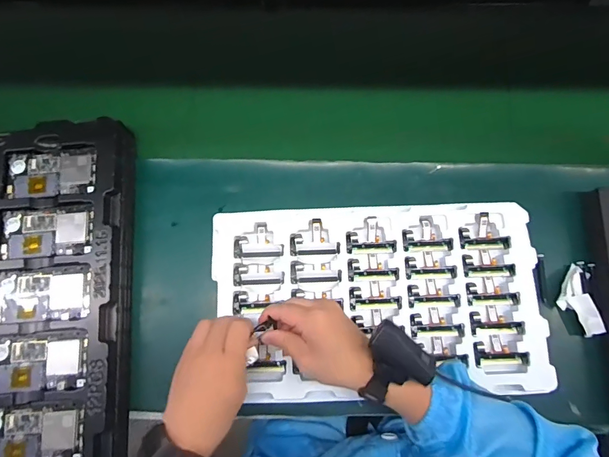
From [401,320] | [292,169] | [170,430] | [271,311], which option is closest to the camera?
[170,430]

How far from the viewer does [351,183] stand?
0.55m

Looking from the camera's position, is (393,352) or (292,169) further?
(292,169)

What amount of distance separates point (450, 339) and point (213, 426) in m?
0.31

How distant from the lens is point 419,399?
393 mm

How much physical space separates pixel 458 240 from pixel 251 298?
291 millimetres

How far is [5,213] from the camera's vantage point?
0.51 metres

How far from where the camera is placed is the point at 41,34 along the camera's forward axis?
1.963ft

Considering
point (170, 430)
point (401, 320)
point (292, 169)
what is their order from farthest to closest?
1. point (292, 169)
2. point (401, 320)
3. point (170, 430)

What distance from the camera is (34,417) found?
1.485 ft

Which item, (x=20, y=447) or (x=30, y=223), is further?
(x=30, y=223)

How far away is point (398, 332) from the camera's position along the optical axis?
0.38m

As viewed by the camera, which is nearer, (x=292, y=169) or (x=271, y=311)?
(x=271, y=311)

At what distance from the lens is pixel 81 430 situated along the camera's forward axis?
446mm

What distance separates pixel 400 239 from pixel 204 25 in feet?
1.54

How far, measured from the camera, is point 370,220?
0.52 metres

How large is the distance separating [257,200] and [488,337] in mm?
365

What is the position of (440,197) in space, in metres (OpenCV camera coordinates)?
(0.200, -0.046, 0.551)

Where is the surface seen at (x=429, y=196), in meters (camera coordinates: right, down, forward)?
(0.185, -0.047, 0.553)

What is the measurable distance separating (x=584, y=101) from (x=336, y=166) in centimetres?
45.8

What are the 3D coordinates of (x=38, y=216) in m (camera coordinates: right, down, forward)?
(-0.359, -0.016, 0.506)

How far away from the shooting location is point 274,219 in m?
0.53

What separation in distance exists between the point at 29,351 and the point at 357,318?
418 millimetres
